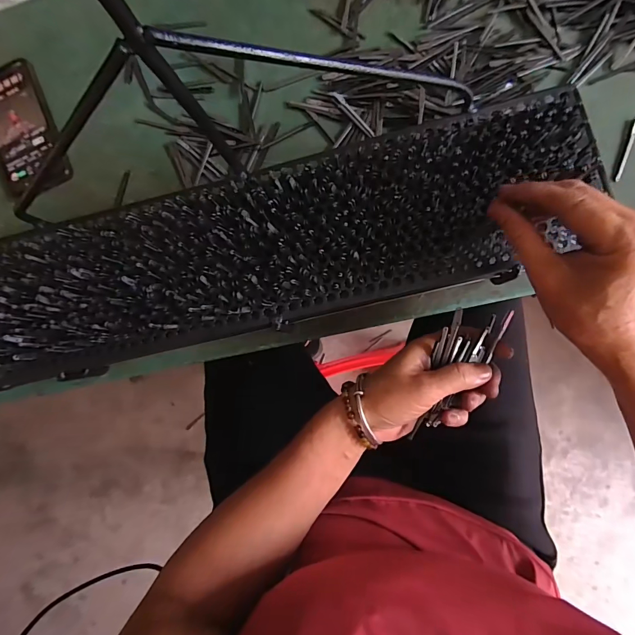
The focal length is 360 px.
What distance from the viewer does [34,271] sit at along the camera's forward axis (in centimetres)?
34.5

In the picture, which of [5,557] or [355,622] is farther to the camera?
[5,557]

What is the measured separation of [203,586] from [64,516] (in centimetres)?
116.6

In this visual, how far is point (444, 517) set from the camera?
1.076 ft

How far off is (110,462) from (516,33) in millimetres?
1323

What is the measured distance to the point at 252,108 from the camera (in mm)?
407

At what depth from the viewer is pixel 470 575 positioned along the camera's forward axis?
0.244 meters

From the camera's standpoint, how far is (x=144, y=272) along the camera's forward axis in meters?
0.329

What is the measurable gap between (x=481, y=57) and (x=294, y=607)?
509mm

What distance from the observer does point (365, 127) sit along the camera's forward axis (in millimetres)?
378

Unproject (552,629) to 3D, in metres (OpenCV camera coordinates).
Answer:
(0.138, 0.182, 0.208)

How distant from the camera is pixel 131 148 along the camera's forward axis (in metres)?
0.443

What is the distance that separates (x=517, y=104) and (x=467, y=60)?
11.2 centimetres

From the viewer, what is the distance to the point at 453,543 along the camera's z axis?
309 mm

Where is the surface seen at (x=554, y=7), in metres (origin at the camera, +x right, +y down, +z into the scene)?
(0.248, -0.324, 0.353)

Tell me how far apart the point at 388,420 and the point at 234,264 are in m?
0.181

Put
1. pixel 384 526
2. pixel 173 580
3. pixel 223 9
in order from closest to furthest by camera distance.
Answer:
pixel 173 580 → pixel 384 526 → pixel 223 9

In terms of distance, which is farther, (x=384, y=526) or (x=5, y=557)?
(x=5, y=557)

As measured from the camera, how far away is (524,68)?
35.4 cm

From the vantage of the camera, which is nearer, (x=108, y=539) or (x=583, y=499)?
(x=583, y=499)

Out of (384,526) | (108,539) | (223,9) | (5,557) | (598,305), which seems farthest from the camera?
(5,557)

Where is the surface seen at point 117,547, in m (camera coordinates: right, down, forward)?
(-0.559, 0.647, 1.071)

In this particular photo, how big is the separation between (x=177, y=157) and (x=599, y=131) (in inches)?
17.86
